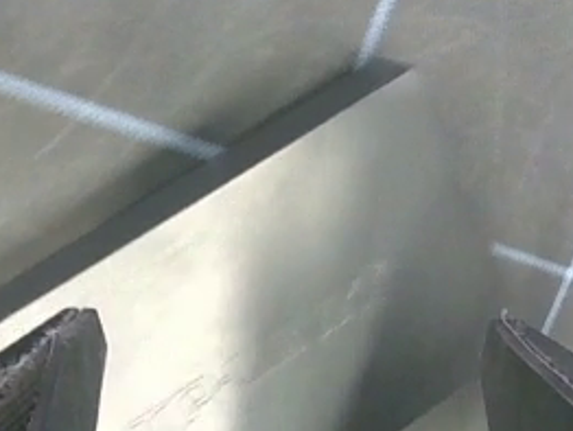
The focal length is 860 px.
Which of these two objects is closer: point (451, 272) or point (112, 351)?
point (112, 351)

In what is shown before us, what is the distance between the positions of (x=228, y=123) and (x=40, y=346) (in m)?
0.128

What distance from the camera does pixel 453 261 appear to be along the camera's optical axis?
25.5cm

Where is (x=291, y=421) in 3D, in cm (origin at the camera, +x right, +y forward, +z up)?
(0.2, 24.8, -6.0)

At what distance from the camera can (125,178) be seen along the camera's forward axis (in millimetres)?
241

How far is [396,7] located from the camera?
0.254 m

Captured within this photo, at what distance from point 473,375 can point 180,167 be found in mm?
112

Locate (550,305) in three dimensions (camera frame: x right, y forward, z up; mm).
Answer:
(93, 299, -32)

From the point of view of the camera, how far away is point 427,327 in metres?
0.257

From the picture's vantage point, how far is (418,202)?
24.5 cm

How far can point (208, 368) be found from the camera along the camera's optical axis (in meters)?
0.235

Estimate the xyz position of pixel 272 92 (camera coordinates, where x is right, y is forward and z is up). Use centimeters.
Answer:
(-0.4, 24.8, 3.5)

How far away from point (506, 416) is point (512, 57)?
0.529 ft

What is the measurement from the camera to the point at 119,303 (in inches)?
8.78

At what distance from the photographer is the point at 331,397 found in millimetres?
251

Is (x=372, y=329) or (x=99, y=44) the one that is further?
(x=372, y=329)

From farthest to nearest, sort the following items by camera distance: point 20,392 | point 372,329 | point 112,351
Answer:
point 372,329, point 112,351, point 20,392

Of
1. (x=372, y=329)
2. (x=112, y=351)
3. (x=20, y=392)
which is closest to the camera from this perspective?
(x=20, y=392)

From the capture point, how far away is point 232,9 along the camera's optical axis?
0.239m

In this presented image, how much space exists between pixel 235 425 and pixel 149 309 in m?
0.044

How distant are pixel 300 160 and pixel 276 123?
0.022 meters

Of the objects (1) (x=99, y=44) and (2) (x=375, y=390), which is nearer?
(1) (x=99, y=44)
